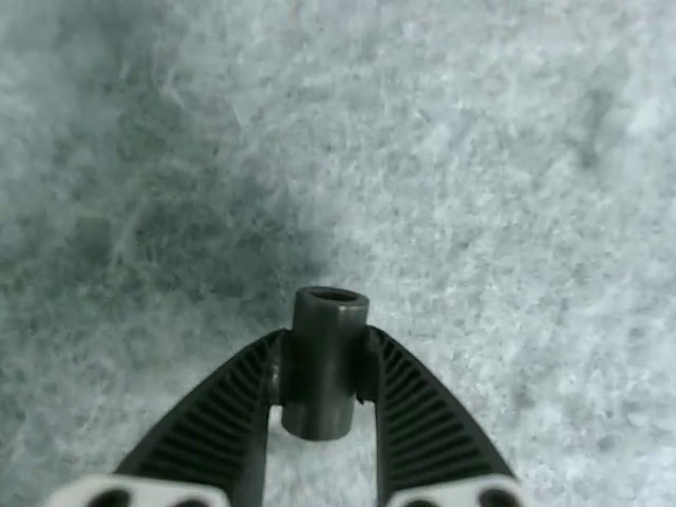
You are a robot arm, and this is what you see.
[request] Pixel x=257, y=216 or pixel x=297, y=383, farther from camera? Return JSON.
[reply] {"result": "pixel x=257, y=216"}
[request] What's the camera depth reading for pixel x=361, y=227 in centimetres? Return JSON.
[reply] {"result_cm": 15.0}
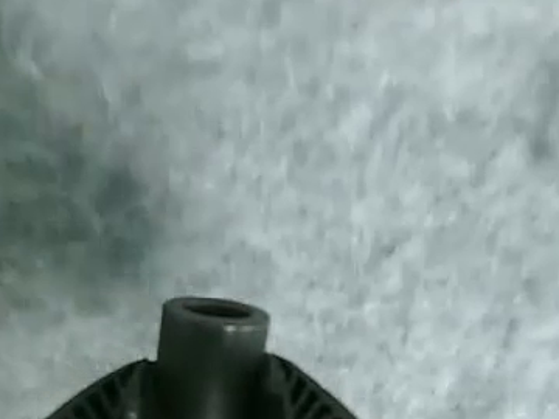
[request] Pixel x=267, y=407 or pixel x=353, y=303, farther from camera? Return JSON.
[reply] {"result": "pixel x=353, y=303"}
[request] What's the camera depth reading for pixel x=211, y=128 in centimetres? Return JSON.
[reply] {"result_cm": 18.0}
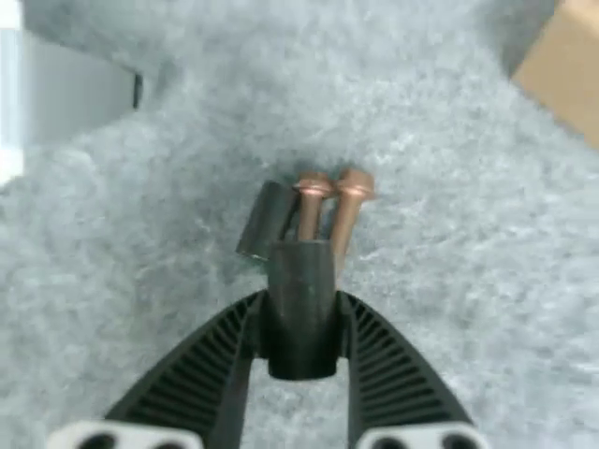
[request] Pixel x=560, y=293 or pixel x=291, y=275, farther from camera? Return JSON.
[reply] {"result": "pixel x=560, y=293"}
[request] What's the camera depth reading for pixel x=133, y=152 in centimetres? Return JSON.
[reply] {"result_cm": 20.4}
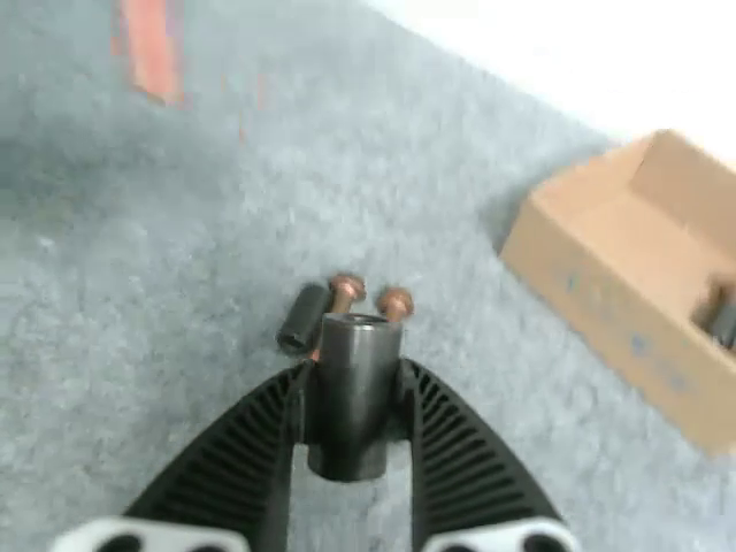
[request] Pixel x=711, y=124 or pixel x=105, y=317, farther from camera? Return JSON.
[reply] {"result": "pixel x=711, y=124"}
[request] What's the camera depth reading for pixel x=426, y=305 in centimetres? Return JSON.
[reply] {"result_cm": 28.3}
